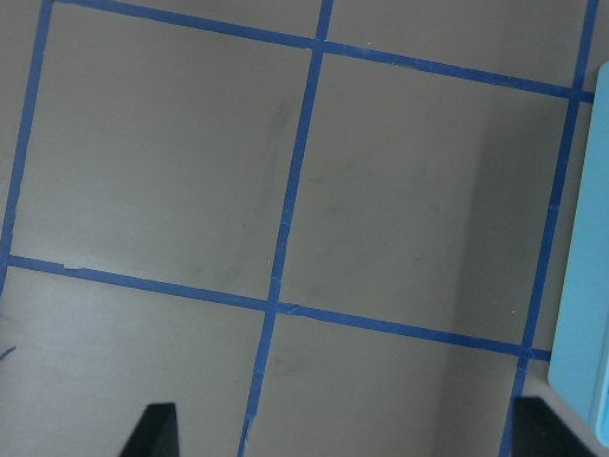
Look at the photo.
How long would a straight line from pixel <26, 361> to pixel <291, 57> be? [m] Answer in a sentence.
That's roughly 0.368 metres.
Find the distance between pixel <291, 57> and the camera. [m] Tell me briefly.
0.489 metres.
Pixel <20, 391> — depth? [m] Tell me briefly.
Approximately 0.507 metres.
